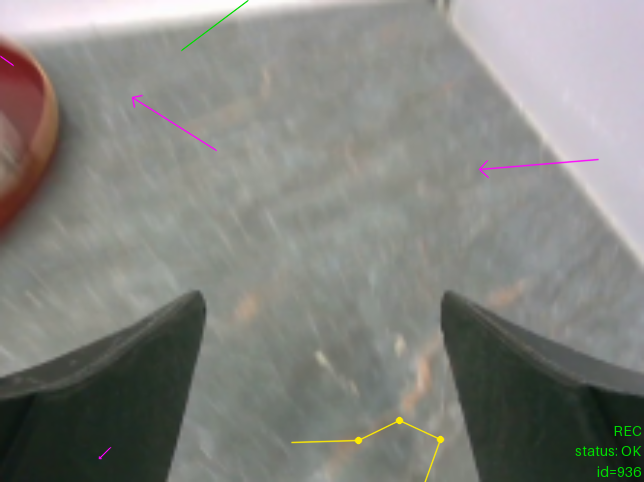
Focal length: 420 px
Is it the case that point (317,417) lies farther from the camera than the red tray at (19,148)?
nope

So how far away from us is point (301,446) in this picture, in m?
roughly 0.219 metres

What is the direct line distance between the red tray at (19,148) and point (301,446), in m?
roughly 0.287 metres

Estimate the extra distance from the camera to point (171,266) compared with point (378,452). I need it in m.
roughly 0.057 metres

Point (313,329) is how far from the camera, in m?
roughly 0.255 metres

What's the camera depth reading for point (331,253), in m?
roughly 0.284 metres

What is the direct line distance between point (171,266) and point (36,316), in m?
roughly 0.083 metres

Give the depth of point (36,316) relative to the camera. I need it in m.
roughly 0.253 metres

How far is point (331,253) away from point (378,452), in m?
roughly 0.125 metres

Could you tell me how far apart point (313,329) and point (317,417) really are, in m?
roughly 0.051 metres

